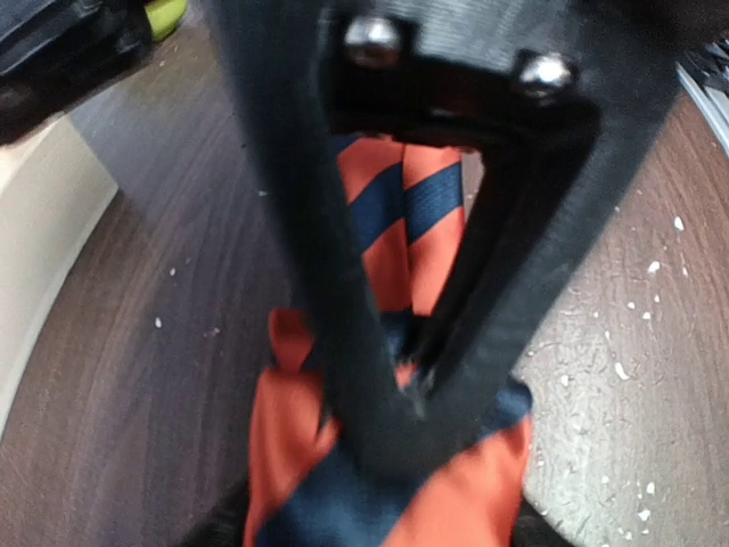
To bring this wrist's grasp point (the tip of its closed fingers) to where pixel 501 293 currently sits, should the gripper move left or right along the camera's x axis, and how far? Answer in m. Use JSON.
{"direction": "right", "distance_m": 0.016}

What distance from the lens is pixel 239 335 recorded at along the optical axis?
0.402ft

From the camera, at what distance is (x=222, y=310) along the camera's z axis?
127 mm

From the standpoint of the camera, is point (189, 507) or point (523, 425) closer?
point (523, 425)

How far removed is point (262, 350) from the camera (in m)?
0.12

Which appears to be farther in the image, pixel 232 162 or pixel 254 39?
pixel 232 162

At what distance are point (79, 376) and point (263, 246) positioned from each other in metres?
0.09

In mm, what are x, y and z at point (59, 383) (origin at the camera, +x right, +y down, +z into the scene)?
(-129, 40, 118)

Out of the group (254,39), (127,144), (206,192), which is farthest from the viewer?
(127,144)

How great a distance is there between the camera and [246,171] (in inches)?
6.26

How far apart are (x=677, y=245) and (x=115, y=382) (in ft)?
0.75

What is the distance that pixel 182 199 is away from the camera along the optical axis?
0.511 ft

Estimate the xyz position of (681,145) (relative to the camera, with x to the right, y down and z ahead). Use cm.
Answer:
(16.7, -7.6, 15.2)

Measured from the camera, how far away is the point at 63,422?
11.0 centimetres

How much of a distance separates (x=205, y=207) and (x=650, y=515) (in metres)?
0.20

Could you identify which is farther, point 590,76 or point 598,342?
point 598,342

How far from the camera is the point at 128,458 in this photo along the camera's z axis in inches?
4.08

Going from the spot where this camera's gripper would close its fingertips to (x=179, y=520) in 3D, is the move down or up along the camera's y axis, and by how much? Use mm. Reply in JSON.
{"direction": "down", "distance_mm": 20}

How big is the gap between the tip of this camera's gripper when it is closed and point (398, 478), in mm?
40

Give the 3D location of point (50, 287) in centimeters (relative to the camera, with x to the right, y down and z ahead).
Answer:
(-14.9, 0.1, 13.4)

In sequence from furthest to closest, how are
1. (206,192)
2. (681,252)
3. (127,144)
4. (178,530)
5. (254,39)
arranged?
(127,144) → (206,192) → (681,252) → (178,530) → (254,39)

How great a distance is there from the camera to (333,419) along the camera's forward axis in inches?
2.40

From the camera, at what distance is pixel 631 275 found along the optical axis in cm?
12.1

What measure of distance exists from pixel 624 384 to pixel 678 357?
27mm

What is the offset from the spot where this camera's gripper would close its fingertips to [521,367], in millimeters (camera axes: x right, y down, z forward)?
(44, -28, 17)

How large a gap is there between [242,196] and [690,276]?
189 millimetres

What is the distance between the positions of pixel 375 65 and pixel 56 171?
0.17 metres
